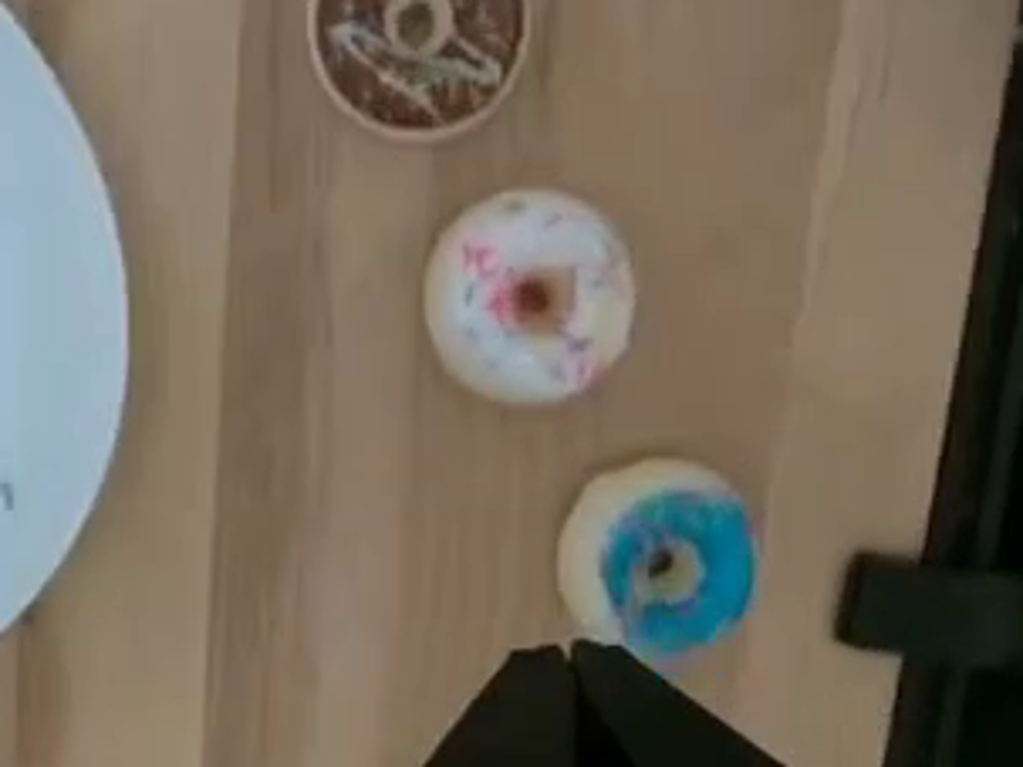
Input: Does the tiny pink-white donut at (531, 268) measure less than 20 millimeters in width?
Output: No.
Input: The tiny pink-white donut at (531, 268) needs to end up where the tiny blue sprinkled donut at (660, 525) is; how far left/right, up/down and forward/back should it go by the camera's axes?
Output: Right 31 millimeters, down 58 millimeters and forward 13 millimeters.
